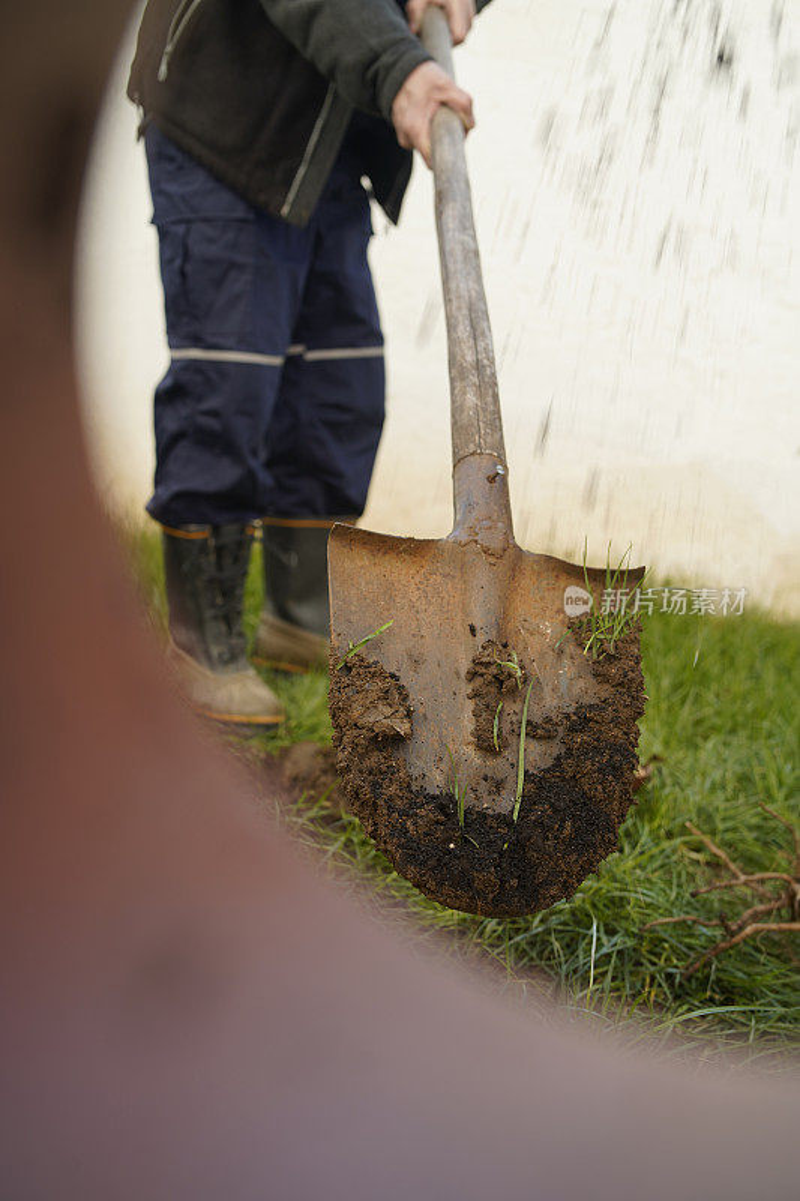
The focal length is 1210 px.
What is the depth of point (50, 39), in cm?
90.3
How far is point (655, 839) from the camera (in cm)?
158.7
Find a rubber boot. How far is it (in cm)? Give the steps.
Position in the image: (213, 625)
Edges: (194, 526), (236, 725)
Apparent span = √((236 − 194)² + (725 − 526)²) = 203 px
Real span ≈ 30.4 cm
Depth = focal length × real span / apparent span = 1210 × 30.4 / 203 = 181.2 cm
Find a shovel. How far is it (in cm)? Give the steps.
Position in the image: (479, 646)
Edges: (434, 8), (502, 909)
Apparent span = √((502 − 434)² + (909 − 8)²) = 904 px
Real span ≈ 89.2 cm
Depth = focal length × real span / apparent span = 1210 × 89.2 / 904 = 119.4 cm
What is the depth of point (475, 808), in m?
1.13
